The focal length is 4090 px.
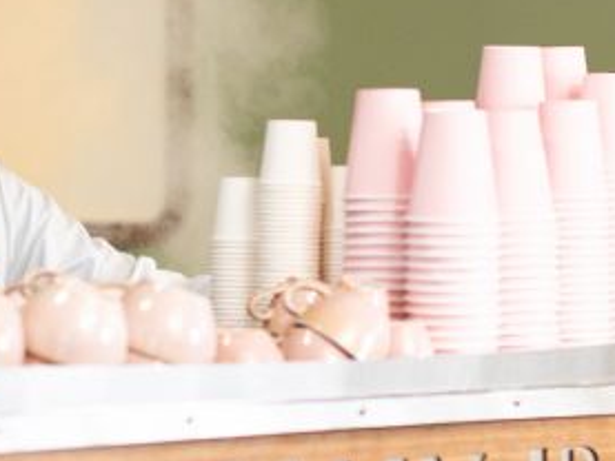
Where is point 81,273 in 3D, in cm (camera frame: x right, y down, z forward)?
(-30, 6, 549)

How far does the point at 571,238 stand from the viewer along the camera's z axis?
356 centimetres

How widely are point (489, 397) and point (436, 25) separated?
365 cm

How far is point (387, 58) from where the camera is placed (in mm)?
6865

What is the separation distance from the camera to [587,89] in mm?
3724

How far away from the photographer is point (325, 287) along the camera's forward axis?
338 cm

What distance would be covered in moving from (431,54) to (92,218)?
2.90ft

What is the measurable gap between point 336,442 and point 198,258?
3.26 metres

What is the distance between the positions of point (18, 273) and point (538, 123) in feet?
6.93

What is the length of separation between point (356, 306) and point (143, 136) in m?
3.12

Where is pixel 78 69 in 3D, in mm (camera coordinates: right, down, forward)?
(-350, -246, 6259)

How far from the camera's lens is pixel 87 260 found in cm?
552

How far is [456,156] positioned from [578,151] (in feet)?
0.69

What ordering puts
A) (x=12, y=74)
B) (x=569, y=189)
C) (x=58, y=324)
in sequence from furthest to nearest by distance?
1. (x=12, y=74)
2. (x=569, y=189)
3. (x=58, y=324)

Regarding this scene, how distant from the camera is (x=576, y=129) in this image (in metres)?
3.56

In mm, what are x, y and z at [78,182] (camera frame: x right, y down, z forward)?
(-352, -73, 6289)

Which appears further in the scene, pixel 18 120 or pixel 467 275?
pixel 18 120

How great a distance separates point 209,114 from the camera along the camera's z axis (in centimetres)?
647

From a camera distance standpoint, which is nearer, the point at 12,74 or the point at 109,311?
the point at 109,311

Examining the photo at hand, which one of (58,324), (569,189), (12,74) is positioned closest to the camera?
(58,324)

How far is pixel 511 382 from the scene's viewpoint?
338 centimetres

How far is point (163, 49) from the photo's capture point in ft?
21.0
